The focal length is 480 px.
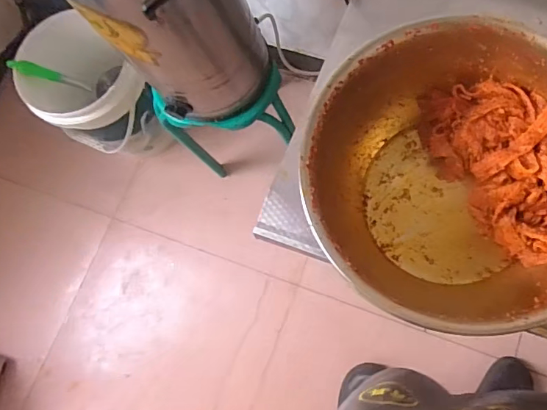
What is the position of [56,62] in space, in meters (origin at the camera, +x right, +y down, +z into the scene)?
(-0.624, -0.429, 1.538)

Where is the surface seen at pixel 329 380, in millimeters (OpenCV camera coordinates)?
(172, 501, 1368)

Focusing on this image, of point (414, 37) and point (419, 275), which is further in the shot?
point (419, 275)

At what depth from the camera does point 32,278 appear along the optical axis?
64.21 inches

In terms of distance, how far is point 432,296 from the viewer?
2.238ft

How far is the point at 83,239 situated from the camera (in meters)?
1.623

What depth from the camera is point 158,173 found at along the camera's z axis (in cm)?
160.7

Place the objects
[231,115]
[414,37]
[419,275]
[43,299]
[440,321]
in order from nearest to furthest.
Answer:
[440,321], [414,37], [419,275], [231,115], [43,299]

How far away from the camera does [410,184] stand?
2.382 feet

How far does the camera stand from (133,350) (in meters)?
1.515

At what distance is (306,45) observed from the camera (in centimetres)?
138.1

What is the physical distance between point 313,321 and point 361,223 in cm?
73.5

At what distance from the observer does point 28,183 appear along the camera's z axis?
1726 mm

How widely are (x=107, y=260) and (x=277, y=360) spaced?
61.9cm

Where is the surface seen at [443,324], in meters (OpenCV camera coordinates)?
(0.185, 0.128, 0.493)

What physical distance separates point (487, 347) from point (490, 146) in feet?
2.451

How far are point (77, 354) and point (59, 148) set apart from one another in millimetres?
662

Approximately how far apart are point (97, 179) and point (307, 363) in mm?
897

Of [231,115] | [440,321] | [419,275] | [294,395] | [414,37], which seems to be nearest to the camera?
[440,321]

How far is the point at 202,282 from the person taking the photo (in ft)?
4.943

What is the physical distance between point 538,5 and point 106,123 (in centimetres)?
112.2

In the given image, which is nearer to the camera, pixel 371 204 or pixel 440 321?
pixel 440 321

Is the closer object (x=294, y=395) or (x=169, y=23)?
(x=169, y=23)
